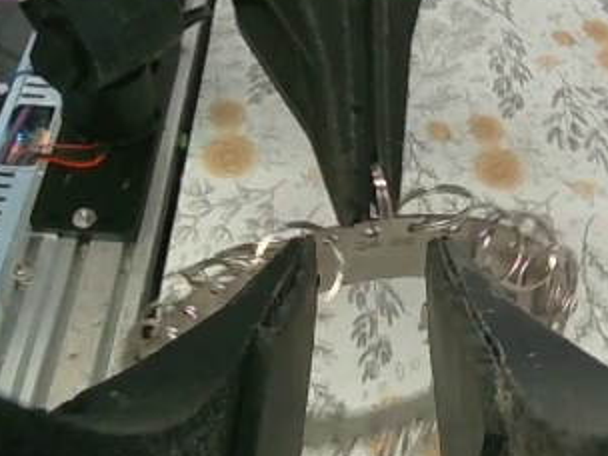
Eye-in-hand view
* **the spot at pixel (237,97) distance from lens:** 61.0 centimeters
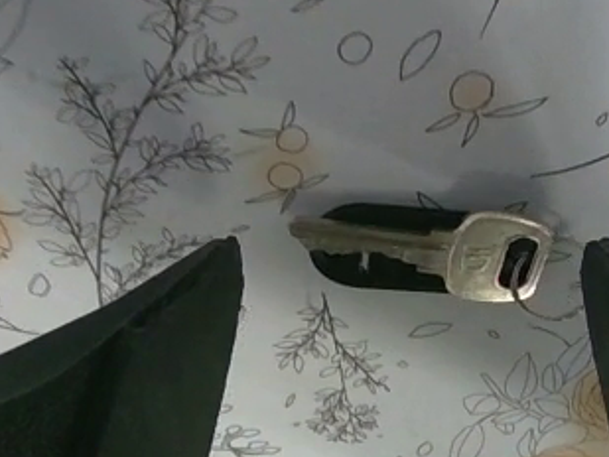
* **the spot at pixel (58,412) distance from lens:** 8.0 centimeters
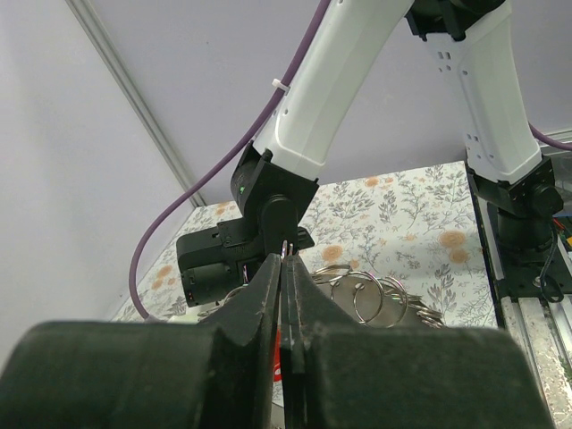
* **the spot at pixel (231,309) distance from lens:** 8.6 centimeters
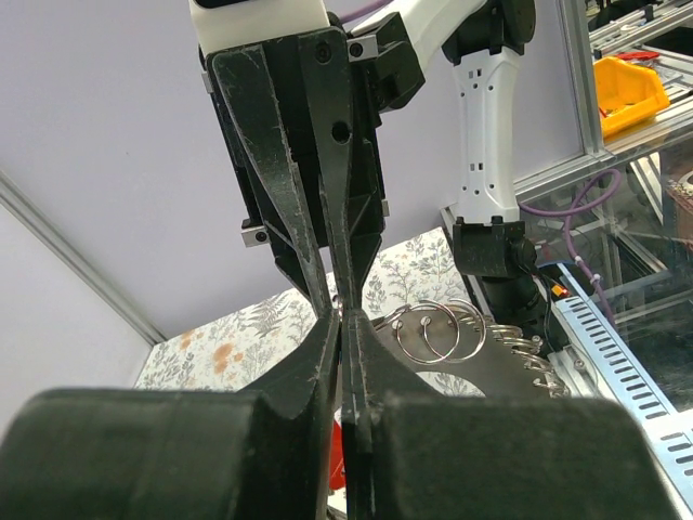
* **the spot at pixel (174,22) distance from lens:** 65.8 centimeters
